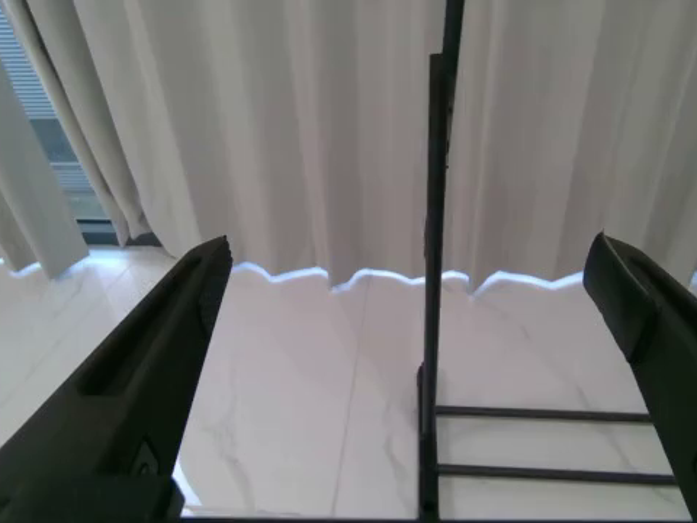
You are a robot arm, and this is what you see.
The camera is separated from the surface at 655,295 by 17 cm.
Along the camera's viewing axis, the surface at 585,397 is 103 cm out.
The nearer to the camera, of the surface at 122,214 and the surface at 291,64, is the surface at 291,64.
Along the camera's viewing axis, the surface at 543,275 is 137 cm out.
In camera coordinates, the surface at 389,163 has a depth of 127 cm.
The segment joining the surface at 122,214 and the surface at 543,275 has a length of 132 cm.
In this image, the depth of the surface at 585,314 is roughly 125 cm.
